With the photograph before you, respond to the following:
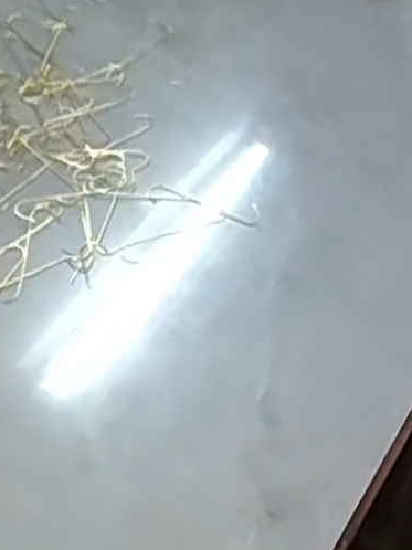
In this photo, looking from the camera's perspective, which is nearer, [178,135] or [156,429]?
[156,429]

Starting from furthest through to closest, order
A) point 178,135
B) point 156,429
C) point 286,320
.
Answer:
point 178,135 → point 286,320 → point 156,429

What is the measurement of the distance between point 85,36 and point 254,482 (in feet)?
1.053

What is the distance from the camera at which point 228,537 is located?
13.61 inches

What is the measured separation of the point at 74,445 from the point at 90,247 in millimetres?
115

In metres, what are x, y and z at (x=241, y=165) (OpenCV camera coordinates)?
(0.021, -0.062, 0.476)

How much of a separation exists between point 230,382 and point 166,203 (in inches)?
4.62

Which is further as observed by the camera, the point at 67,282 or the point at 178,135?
the point at 178,135

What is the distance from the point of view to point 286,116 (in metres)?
0.501

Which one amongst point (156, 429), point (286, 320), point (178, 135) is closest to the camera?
point (156, 429)

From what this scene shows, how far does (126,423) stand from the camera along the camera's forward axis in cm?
38.0

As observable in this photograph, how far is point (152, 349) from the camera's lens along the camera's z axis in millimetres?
402

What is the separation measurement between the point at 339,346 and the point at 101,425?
125 millimetres

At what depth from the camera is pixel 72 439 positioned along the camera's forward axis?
0.378 metres

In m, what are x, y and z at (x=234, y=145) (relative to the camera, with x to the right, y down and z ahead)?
(0.017, -0.073, 0.479)

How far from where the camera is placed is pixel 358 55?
21.04 inches

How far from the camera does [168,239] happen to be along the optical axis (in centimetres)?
44.5

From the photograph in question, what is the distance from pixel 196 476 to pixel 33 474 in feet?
0.235

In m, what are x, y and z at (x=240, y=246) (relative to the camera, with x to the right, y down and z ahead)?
(0.019, -0.015, 0.446)

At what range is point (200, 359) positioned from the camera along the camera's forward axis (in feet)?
1.321

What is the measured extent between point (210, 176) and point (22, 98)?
0.417 feet

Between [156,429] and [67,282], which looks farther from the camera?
[67,282]

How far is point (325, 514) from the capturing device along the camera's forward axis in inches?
14.04
